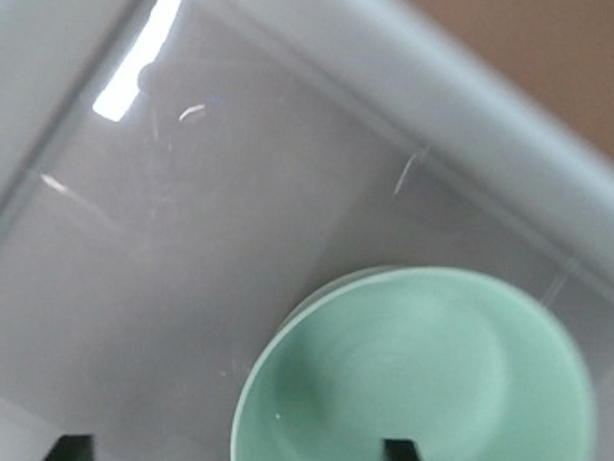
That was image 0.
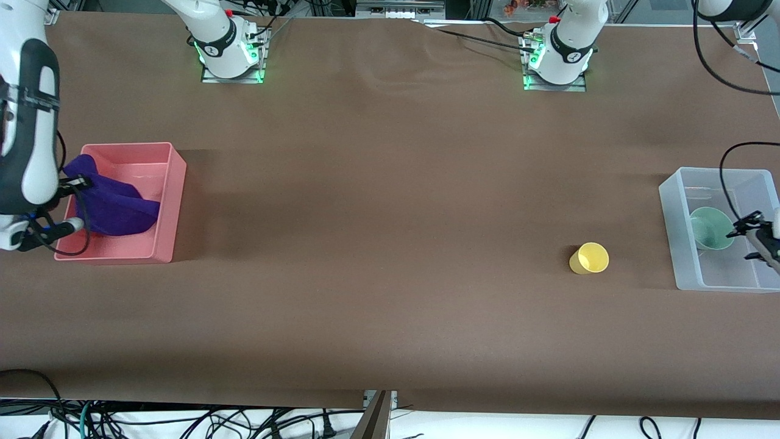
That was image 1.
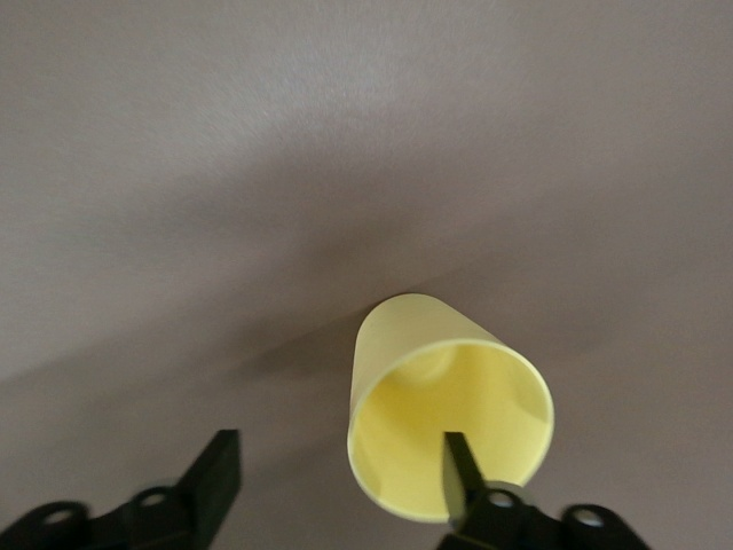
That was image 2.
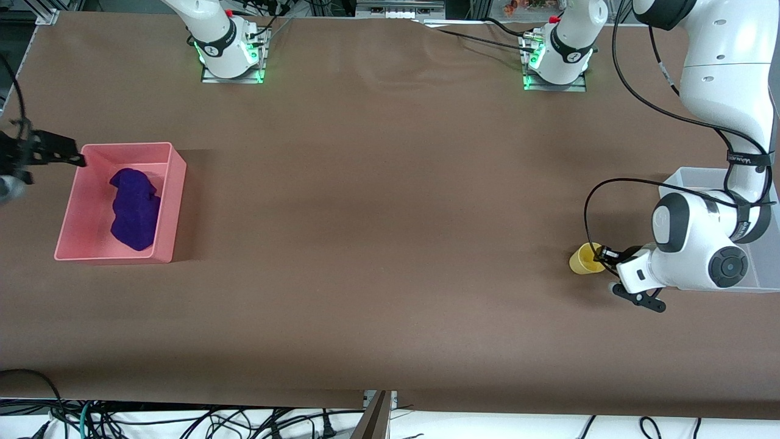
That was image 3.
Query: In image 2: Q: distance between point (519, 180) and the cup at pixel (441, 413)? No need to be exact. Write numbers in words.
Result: One hundred twenty-three millimetres.
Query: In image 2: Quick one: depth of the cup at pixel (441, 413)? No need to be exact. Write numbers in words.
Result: Two hundred twenty-two millimetres.
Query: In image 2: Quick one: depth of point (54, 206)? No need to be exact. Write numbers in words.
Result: One hundred ninety-nine millimetres.
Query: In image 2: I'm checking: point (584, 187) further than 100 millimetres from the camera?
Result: Yep.
